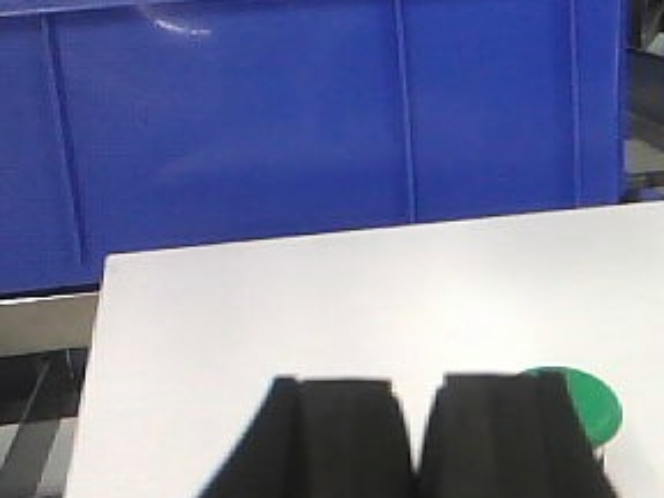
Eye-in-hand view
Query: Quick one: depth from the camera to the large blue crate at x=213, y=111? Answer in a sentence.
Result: I'd estimate 24.9 in.
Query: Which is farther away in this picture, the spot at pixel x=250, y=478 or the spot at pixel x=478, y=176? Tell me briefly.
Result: The spot at pixel x=478, y=176, I'd say.
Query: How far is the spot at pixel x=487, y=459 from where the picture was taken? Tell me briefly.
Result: 3.8 in.
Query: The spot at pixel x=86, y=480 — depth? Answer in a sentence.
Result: The depth is 17.2 in.
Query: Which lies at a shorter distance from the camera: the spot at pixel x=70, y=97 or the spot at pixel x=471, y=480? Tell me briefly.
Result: Closer: the spot at pixel x=471, y=480
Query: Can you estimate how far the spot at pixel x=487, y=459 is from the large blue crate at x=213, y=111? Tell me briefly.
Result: Somewhere around 21.7 in.
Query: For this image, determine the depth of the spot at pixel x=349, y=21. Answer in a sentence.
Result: It's roughly 24.4 in from the lens.
